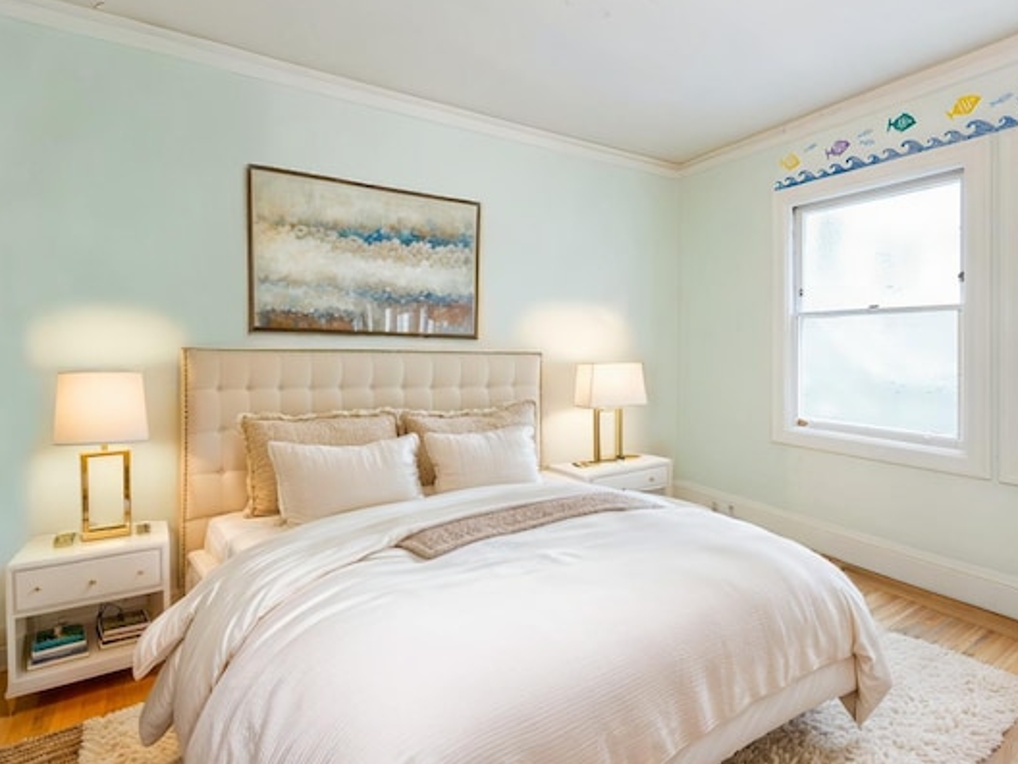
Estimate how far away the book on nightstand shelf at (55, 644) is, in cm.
220.3
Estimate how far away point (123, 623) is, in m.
2.357
